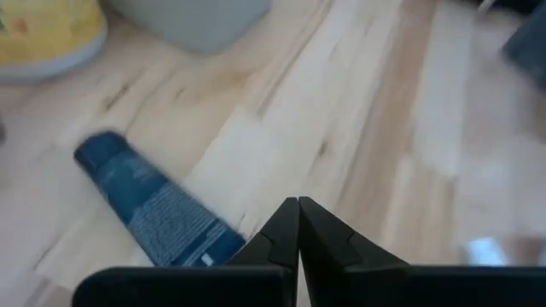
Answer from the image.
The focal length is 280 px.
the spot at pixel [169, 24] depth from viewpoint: 21.2 centimeters
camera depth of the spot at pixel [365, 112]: 22.9 centimeters
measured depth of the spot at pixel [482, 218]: 19.5 centimeters
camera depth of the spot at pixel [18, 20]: 15.9 centimeters
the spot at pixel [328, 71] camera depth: 24.7 centimeters
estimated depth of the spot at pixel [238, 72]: 23.0 centimeters
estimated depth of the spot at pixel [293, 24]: 27.3 centimeters
